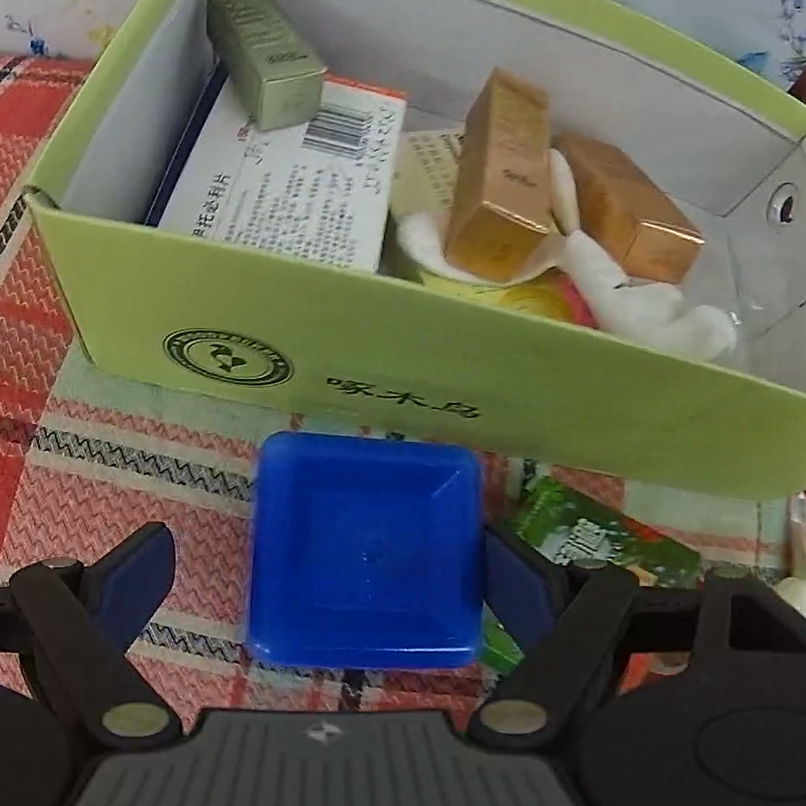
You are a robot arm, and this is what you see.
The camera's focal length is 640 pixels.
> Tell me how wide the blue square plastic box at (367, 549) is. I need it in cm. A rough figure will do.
Close to 5 cm.
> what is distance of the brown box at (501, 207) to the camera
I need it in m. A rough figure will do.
0.18 m from the camera.
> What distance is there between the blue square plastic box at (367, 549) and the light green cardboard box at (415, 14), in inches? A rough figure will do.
approx 8 in
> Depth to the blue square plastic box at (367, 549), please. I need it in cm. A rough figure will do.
The blue square plastic box at (367, 549) sits about 13 cm away.
